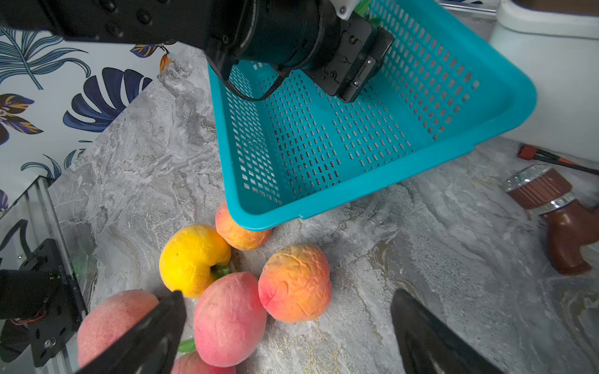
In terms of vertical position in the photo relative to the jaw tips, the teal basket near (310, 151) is further up.
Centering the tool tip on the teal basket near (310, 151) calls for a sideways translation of 1 in right.
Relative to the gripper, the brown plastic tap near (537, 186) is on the right.
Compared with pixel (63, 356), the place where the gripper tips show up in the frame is higher.
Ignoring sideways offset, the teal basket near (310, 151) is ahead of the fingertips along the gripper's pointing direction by 9 in.
